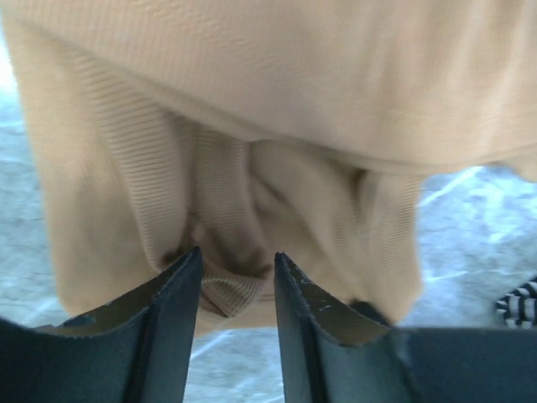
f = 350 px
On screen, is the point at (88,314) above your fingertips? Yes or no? no
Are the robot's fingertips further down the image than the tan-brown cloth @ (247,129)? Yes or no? yes
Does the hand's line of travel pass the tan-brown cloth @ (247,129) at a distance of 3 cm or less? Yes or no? no
